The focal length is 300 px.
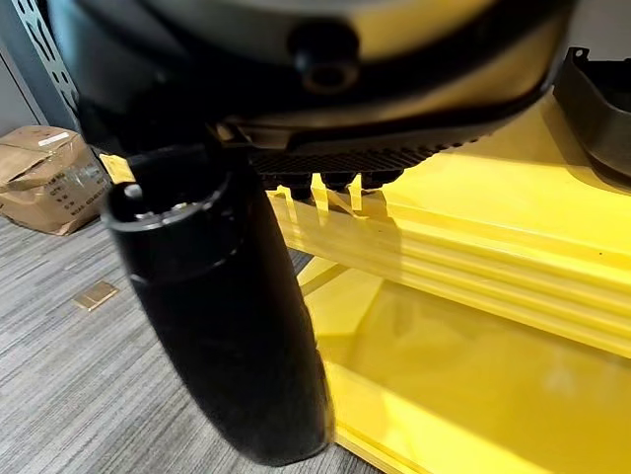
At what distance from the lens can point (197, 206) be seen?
0.180 ft

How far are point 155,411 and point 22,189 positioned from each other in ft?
3.562

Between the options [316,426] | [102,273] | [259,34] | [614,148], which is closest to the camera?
[259,34]

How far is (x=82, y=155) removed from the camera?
4.238ft

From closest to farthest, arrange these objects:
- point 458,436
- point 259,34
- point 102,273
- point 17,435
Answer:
point 259,34
point 458,436
point 17,435
point 102,273

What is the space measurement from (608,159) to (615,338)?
0.330 ft

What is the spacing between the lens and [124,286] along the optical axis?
1.003m

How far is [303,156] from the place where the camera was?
6.8cm

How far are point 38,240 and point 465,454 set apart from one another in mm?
1689

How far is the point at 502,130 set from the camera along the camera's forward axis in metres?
0.240

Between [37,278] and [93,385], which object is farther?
[37,278]

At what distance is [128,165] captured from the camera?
0.181 ft

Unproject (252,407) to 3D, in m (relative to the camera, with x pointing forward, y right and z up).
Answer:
(0.077, -0.016, -0.041)

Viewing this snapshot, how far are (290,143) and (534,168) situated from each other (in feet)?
0.681

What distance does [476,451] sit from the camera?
412 mm

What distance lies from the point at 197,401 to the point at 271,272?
40 mm

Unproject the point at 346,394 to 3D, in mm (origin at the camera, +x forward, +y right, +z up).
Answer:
(492, 52, -244)

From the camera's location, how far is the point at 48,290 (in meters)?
1.031

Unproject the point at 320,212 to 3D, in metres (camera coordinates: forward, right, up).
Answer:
(0.174, 0.003, 0.020)

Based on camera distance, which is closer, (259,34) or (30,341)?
(259,34)

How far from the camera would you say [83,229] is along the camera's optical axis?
1322 mm

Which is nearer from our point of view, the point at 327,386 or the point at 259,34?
the point at 259,34
